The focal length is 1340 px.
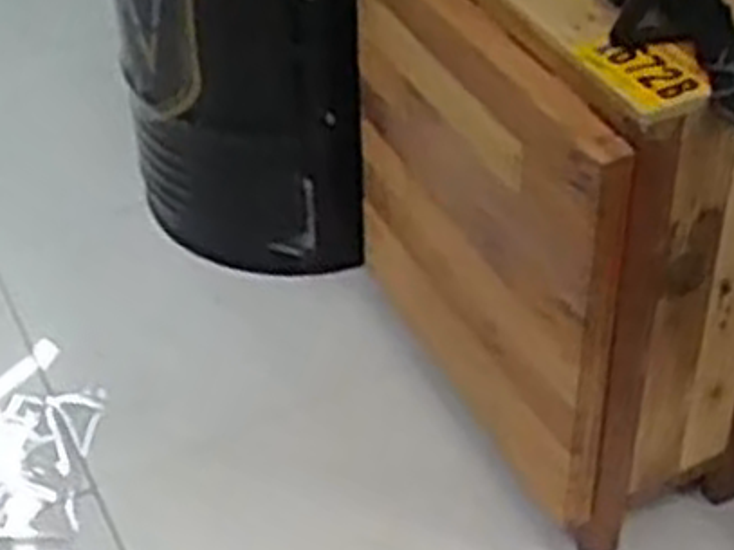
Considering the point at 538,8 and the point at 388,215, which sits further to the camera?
the point at 388,215

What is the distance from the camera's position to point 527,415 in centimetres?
170.9

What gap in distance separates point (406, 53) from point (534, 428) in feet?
1.663

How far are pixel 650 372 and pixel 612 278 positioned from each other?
7.32 inches

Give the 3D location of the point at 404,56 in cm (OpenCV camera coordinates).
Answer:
(4.9, -28.0, 171.7)

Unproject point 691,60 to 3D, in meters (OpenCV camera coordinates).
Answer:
(0.346, -0.229, 1.413)

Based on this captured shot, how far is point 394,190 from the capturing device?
1906 mm

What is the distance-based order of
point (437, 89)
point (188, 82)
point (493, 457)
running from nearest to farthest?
1. point (437, 89)
2. point (493, 457)
3. point (188, 82)

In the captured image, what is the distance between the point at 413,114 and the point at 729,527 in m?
0.708

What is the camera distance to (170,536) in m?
1.902

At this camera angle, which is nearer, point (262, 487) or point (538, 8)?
point (538, 8)

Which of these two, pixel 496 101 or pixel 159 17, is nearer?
pixel 496 101

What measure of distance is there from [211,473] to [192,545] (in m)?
0.139

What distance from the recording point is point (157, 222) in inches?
92.64

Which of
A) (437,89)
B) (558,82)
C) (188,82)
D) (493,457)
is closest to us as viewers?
(558,82)

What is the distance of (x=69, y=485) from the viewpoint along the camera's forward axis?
195.5 cm

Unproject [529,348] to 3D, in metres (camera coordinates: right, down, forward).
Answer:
(0.197, 0.090, 1.628)

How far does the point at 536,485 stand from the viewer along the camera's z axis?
69.69 inches

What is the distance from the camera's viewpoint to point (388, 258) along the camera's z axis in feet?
6.591

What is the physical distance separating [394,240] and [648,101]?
66.6 cm

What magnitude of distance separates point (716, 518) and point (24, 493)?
985mm

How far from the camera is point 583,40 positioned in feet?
4.834

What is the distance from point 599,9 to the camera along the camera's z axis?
147.2cm
